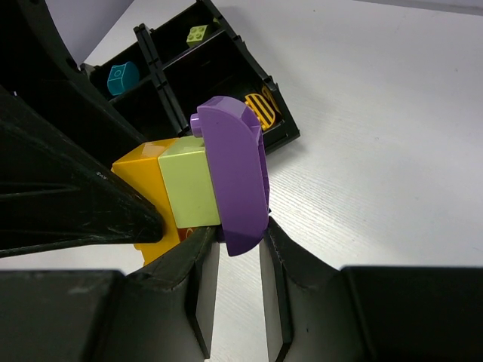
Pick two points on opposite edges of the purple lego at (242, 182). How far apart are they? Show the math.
Physical span ≈ 5.9 cm
Edge pixels: (217, 96), (259, 240)
Span in pixels = sqrt((259 - 217)^2 + (240 - 96)^2) = 150 px
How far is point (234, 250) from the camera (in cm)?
12.4
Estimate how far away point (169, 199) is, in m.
0.118
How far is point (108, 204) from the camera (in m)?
0.113
